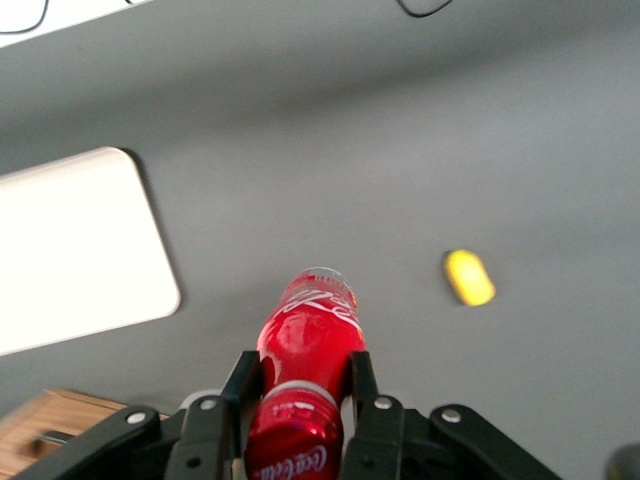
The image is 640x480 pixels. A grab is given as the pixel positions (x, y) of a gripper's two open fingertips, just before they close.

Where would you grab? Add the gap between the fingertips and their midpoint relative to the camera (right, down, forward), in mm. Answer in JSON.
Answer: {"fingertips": [[446, 285], [485, 266]], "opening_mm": 60, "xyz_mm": [202, 51, 548]}

